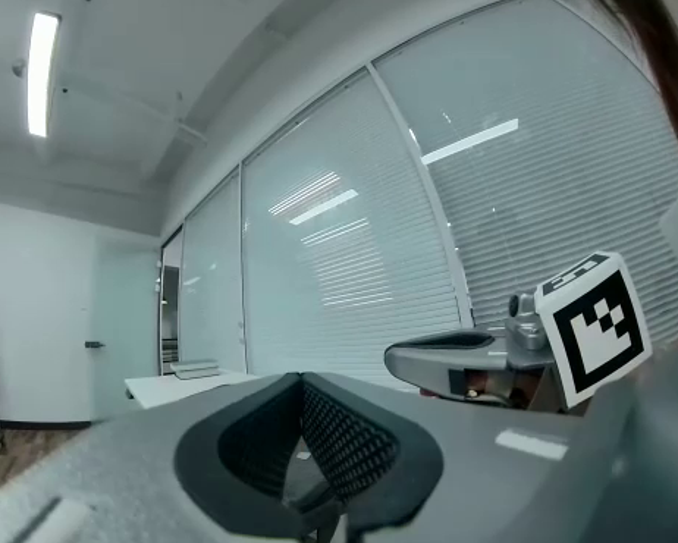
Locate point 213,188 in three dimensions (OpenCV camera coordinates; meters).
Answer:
(-1.113, -0.760, 1.715)

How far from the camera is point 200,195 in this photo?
6.138ft

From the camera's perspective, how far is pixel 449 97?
2.433 ft

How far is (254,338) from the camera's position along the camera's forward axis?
1166 mm

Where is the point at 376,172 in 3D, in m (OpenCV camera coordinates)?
(0.167, -0.417, 0.899)

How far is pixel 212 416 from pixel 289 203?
1.198 metres

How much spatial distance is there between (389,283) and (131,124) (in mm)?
3308

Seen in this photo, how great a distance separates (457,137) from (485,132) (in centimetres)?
10.3

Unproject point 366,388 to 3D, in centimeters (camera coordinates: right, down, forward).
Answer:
(1.3, 5.1, 9.2)

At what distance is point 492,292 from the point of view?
0.630 metres

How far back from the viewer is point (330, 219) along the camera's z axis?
0.994 metres

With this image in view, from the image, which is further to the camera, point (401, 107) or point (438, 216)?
point (401, 107)

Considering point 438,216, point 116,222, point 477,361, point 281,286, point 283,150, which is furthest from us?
point 116,222

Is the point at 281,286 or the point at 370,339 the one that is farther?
the point at 281,286

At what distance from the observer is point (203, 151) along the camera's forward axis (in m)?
2.059

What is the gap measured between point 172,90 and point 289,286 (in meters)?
2.517

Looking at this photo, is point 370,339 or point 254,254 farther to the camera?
point 254,254

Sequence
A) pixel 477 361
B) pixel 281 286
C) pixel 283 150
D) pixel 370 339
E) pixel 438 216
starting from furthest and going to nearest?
1. pixel 283 150
2. pixel 281 286
3. pixel 370 339
4. pixel 438 216
5. pixel 477 361

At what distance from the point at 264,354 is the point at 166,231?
2577 mm

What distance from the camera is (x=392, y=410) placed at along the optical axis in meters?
0.075

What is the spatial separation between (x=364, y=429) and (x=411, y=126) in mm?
1043

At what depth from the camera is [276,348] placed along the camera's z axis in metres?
1.067

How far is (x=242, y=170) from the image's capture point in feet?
4.882
